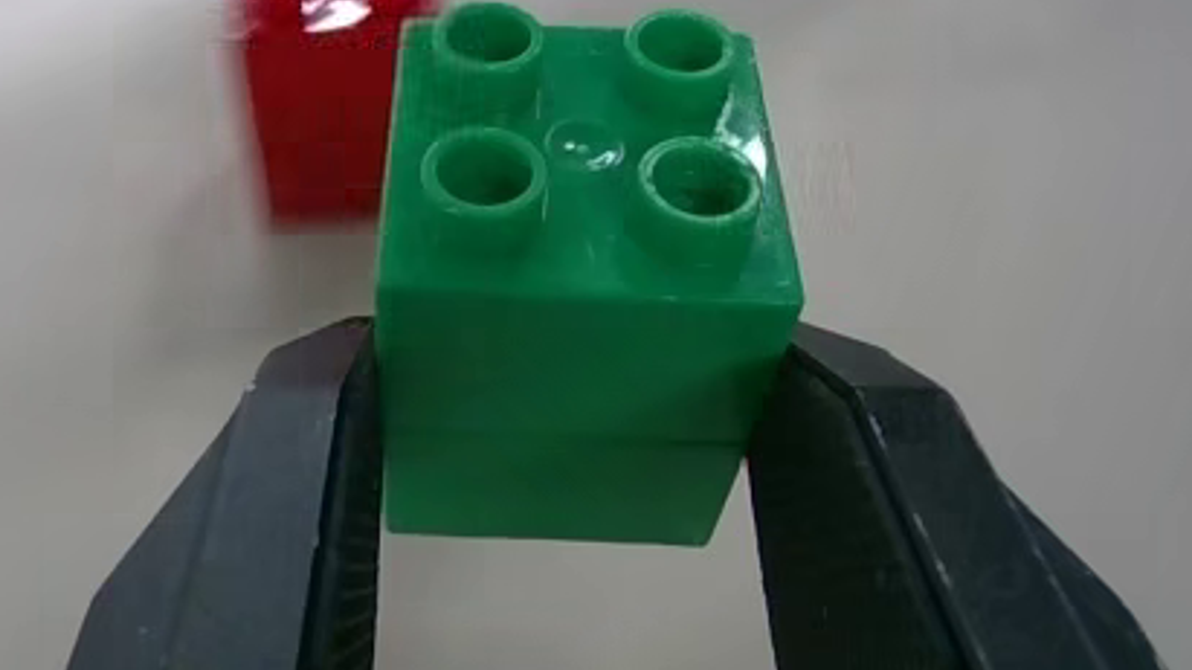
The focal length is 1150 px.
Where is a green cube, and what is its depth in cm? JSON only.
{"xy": [584, 268], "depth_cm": 8.8}
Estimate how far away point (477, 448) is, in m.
0.099
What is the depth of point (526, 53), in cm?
9.6
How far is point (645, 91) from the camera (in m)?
0.099
